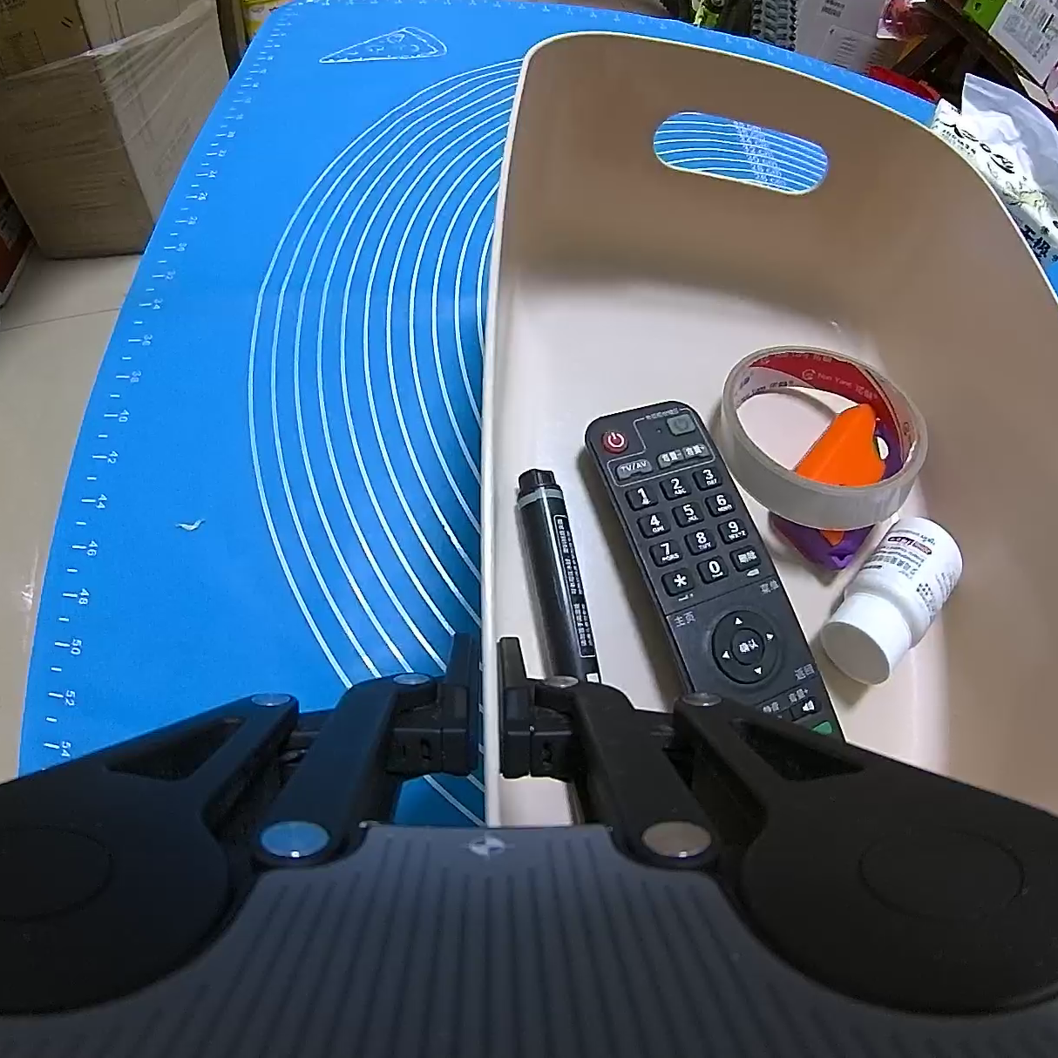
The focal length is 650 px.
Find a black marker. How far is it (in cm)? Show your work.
Pixel: (561, 571)
Edge pixels: (527, 582), (579, 572)
Apparent size = sqrt((579 - 527)**2 + (582 - 572)**2) = 53 px
Actual size ~ 1.8 cm
Distance = focal length * actual size / apparent size = 650 * 1.8 / 53 = 22.1 cm
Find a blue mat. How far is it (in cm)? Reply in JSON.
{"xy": [329, 414], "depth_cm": 24.9}
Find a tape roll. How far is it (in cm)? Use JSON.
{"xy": [823, 440], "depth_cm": 24.0}
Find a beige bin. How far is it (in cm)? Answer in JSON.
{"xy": [661, 309], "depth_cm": 28.2}
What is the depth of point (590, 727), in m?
0.084
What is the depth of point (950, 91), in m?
0.833
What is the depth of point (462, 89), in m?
0.350
